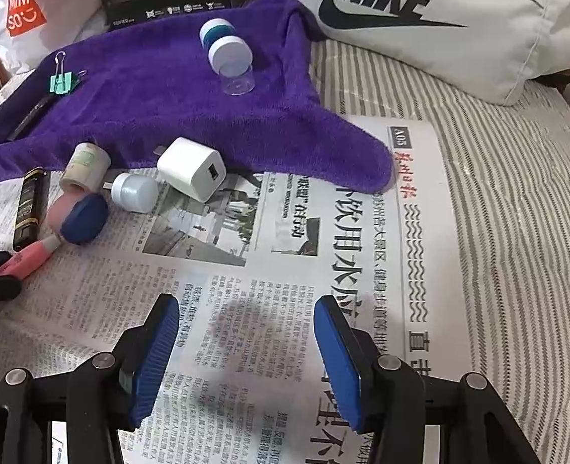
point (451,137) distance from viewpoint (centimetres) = 21
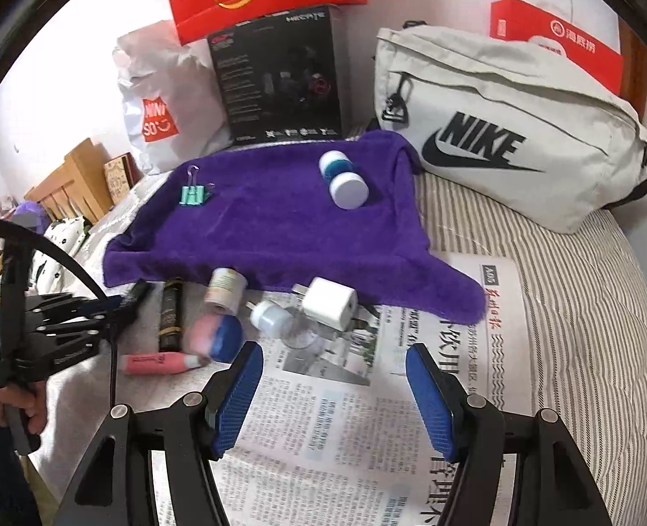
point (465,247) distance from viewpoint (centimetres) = 22
